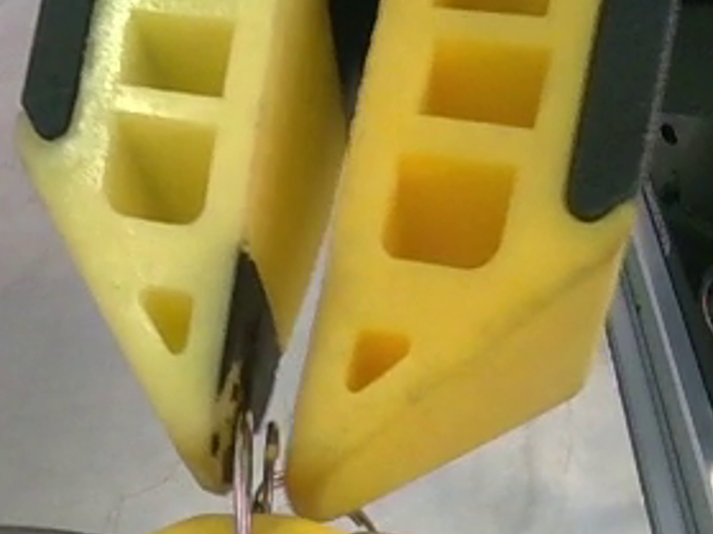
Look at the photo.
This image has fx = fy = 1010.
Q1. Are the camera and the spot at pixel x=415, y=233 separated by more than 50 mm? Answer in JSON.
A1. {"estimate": true}

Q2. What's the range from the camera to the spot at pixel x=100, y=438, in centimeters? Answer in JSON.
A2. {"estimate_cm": 31.8}

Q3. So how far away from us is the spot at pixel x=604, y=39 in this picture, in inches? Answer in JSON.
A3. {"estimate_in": 3.5}

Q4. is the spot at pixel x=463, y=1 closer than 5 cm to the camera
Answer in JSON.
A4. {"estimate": false}

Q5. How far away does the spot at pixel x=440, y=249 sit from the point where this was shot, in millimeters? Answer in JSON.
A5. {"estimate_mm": 98}

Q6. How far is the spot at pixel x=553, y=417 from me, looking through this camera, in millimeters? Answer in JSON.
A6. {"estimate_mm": 349}

